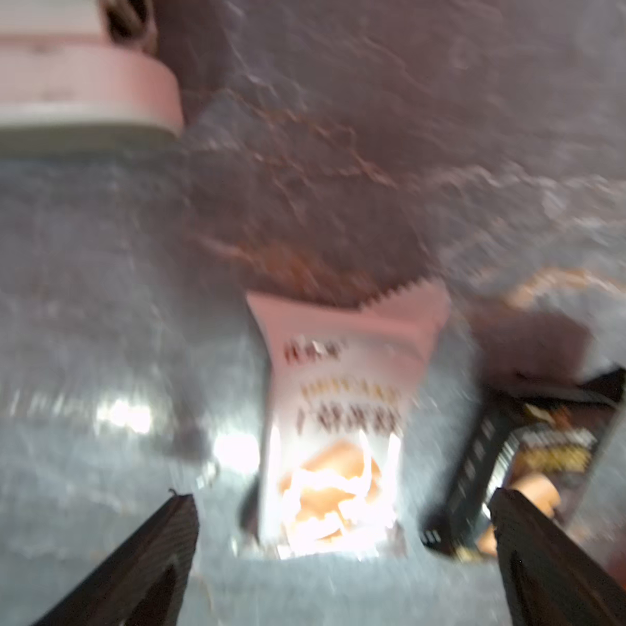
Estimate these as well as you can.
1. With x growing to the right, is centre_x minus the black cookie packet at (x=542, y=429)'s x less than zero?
Yes.
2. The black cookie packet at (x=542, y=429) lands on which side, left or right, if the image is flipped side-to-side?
Left.
